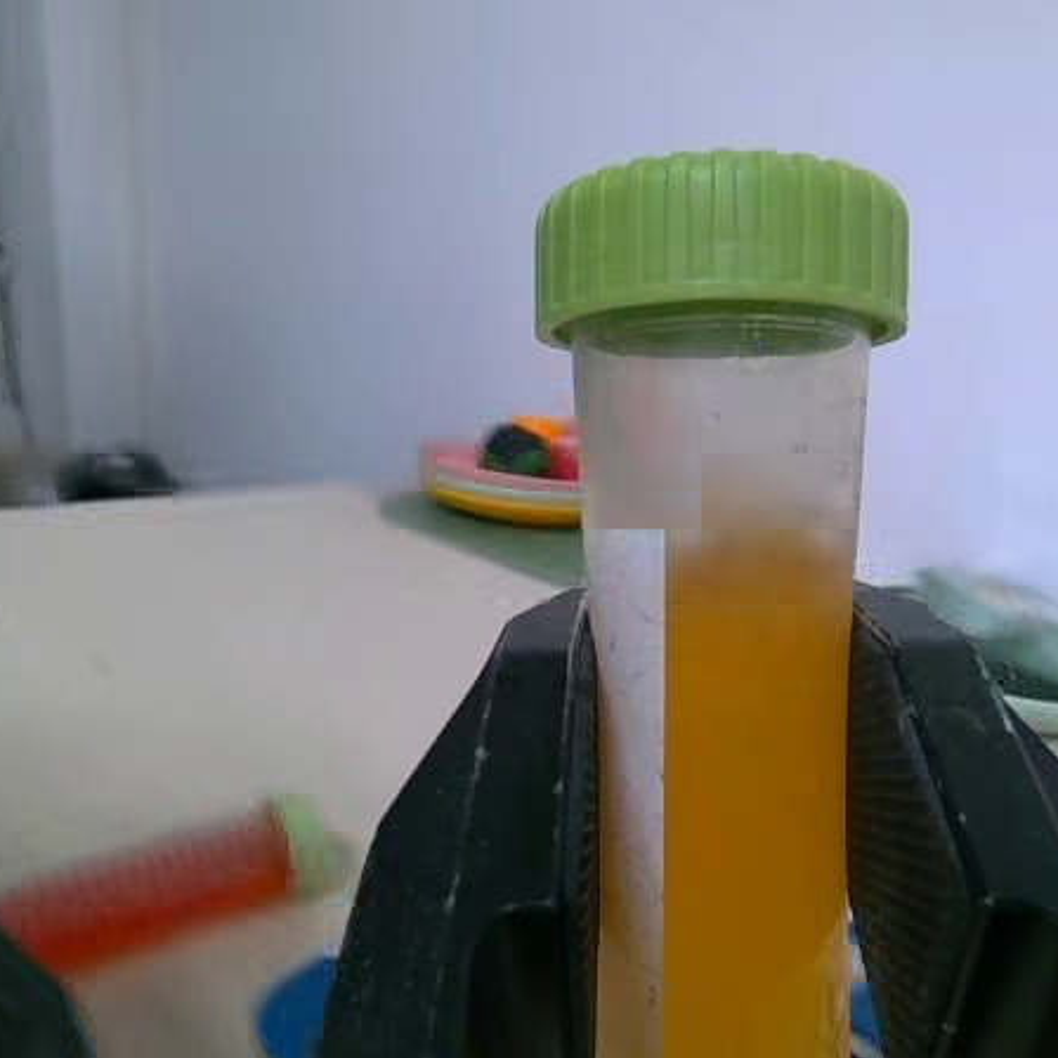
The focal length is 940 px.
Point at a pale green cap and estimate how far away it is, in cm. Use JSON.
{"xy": [728, 225], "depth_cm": 6.8}
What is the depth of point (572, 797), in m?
0.064
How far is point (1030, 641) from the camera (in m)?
0.474
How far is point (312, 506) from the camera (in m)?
0.779
